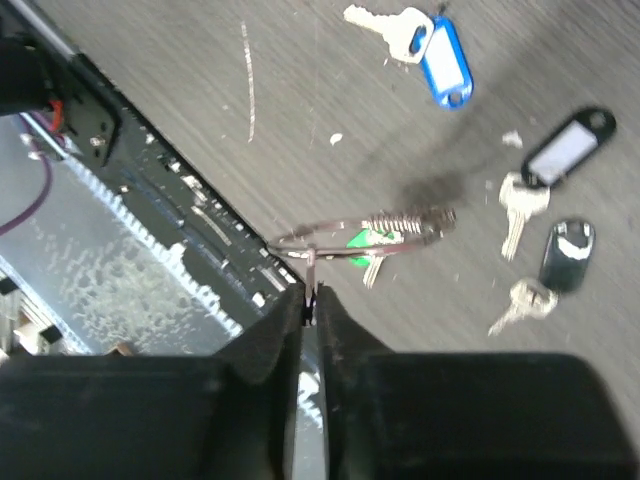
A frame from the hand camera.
(1) Estimate the camera's range to the black-tagged key located at (563,151). [inches] A rough figure will do. Answer in a sentence.
Solution: Looking through the camera, the black-tagged key located at (563,151) is about 8 inches away.
(2) Depth to the blue-tagged key located at (441,52), please. [inches] A rough figure will do. Answer in a sentence.
Solution: Measured from the camera, the blue-tagged key located at (441,52) is 8 inches away.
(3) What distance separates the dark fob key located at (566,256) from the camera? [inches] A rough figure will do. Answer in a sentence.
Solution: From the viewpoint of this photo, the dark fob key located at (566,256) is 9 inches away.
(4) Camera distance of pixel (310,218)? [inches] A rough figure will do. Answer in a sentence.
Solution: In this image, the depth of pixel (310,218) is roughly 12 inches.
(5) is the camera less than 6 inches away from the green-tagged key located at (362,241)
Write 1 for yes and 0 for no.
Solution: 0
(6) what depth is pixel (104,165) at
[inches] A rough figure will do. Answer in a sentence.
Solution: The scene depth at pixel (104,165) is 15 inches.
(7) Need depth of pixel (445,71) from the camera. [inches] A rough figure will do. Answer in a sentence.
Solution: Pixel (445,71) sits 8 inches from the camera.
